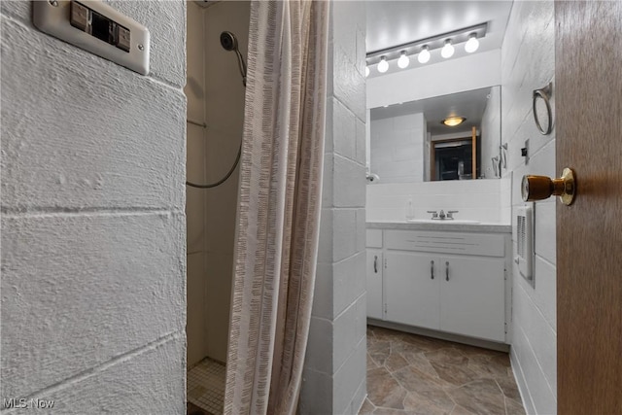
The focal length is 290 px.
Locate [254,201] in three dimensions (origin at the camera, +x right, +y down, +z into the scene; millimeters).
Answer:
(-145, -15, 734)

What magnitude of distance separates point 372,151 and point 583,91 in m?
2.23

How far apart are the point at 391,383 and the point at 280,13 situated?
179 cm

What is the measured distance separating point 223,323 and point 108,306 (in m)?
1.33

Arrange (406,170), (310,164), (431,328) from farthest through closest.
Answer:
(406,170), (431,328), (310,164)

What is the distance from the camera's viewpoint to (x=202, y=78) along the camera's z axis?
1638 millimetres

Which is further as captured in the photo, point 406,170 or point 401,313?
point 406,170

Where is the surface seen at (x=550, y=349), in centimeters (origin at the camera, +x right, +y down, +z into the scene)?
(83, 49, 100)

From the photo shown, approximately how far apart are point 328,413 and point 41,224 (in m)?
1.16

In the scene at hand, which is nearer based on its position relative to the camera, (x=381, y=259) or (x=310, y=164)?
(x=310, y=164)

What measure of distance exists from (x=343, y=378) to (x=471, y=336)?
3.92ft

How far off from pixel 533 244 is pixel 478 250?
65 cm

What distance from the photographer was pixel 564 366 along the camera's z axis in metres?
0.54

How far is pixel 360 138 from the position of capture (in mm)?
1350

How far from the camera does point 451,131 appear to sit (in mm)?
2412

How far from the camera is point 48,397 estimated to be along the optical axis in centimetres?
32

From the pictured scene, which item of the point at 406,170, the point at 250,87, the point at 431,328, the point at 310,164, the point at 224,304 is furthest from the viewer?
the point at 406,170

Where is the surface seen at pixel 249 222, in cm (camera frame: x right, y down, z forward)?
(-16, 4, 73)

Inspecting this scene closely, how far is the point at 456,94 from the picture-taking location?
2383 mm

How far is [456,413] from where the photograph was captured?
54.2 inches

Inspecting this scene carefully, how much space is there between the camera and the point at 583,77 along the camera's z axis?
457mm

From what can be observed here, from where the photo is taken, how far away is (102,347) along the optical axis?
0.37m

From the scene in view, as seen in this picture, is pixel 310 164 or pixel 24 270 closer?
pixel 24 270
